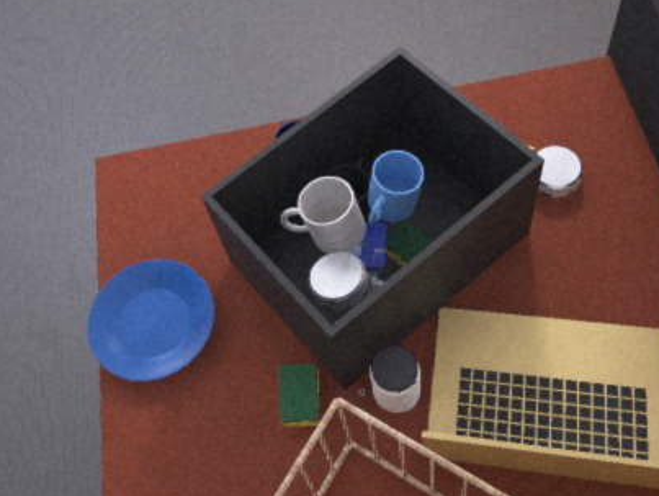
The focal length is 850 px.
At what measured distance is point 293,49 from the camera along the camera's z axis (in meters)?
2.586

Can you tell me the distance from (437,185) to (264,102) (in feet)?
3.756

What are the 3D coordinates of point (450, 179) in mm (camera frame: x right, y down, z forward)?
(208, -119, 1478)

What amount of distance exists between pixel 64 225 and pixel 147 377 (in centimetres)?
116.3

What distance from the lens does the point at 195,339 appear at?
1.375 m

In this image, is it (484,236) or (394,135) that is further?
(394,135)

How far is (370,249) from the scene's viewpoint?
4.268ft

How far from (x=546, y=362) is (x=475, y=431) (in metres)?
0.152

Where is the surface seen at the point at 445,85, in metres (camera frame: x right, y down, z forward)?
(0.177, -0.247, 1.302)

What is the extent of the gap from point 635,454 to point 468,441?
31.8 centimetres

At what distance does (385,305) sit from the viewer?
3.903ft

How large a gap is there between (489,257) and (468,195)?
0.141m

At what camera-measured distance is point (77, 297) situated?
2.268 metres

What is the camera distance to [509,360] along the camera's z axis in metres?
1.312

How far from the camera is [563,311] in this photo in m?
1.352

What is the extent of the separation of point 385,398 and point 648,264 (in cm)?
47.8

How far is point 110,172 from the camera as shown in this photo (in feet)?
5.122

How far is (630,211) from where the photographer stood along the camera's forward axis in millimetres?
1419

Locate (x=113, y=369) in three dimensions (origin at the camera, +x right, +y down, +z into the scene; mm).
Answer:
(-345, 193, 1358)

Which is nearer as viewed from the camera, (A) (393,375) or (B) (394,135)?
(A) (393,375)
